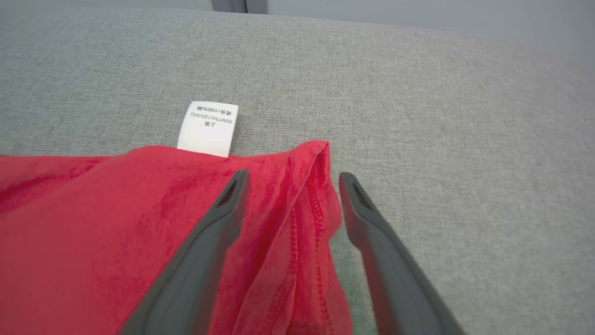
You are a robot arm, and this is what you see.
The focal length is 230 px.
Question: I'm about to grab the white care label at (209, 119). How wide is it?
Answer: Approx. 2.8 centimetres

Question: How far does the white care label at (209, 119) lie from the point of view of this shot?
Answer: Approx. 12.4 centimetres

